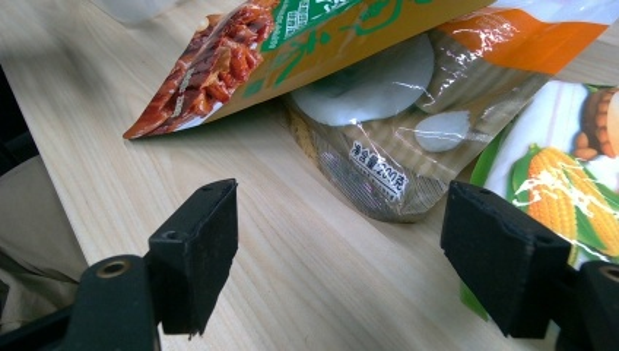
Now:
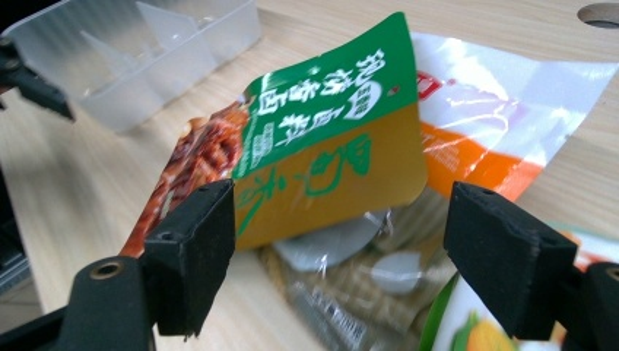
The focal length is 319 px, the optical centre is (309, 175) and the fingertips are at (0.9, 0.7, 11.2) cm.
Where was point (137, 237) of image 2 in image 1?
[152, 115]
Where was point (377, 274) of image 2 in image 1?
[420, 132]
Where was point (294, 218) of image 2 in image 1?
[343, 56]
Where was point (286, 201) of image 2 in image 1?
[332, 48]
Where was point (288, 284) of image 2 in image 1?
[319, 152]
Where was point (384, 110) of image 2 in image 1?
out of view
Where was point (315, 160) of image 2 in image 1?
[366, 10]
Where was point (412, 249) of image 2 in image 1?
[459, 109]
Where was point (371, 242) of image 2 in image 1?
[415, 103]
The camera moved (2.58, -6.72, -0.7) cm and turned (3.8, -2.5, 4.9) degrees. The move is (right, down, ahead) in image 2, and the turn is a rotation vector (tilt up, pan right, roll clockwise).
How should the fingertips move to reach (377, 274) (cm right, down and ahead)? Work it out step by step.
In image 1: (420, 132)
Lens distortion: small
Without the rotation = (420, 132) rotated by (-3.8, 2.5, -4.9) degrees = (432, 143)
Disparity in y = 143 − 274 = -131 px
Pixels from centre = 143 − 175 = -32 px
Depth = (focal length × move down − pixels from centre × move ahead) ÷ disparity = (319 × (-6.72) − (-32) × (-0.7)) ÷ (-131) = (-2143.68 − 22.4) ÷ (-131) = -2166.08 ÷ (-131) = 16.5 cm
Right of the camera = (x − centre x) × depth ÷ focal length = (377 − 309) × 16.5 ÷ 319 = 3.5 cm
Down from the camera = (y − centre y) × depth ÷ focal length = (274 − 175) × 16.5 ÷ 319 = 5.1 cm
Offset = (right, down, depth) − fingertips = (3.5, 5.1, 16.5) − (0.9, 0.7, 11.2) = (2.6, 4.4, 5.3) cm
Between the fingers? no
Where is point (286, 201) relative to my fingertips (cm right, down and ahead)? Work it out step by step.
In image 1: (332, 48)
Lens distortion: small
Without the rotation = (332, 48) rotated by (-3.8, 2.5, -4.9) degrees = (335, 69)
Disparity in y = 69 − 201 = -132 px
Pixels from centre = 69 − 175 = -106 px
Depth = (focal length × move down − pixels from centre × move ahead) ÷ disparity = (319 × (-6.72) − (-106) × (-0.7)) ÷ (-132) = (-2143.68 − 74.2) ÷ (-132) = -2217.88 ÷ (-132) = 16.8 cm
Right of the camera = (x − centre x) × depth ÷ focal length = (286 − 309) × 16.8 ÷ 319 = -1.2 cm
Down from the camera = (y − centre y) × depth ÷ focal length = (201 − 175) × 16.8 ÷ 319 = 1.4 cm
Offset = (right, down, depth) − fingertips = (-1.2, 1.4, 16.8) − (0.9, 0.7, 11.2) = (-2.1, 0.7, 5.6) cm
Between the fingers? no
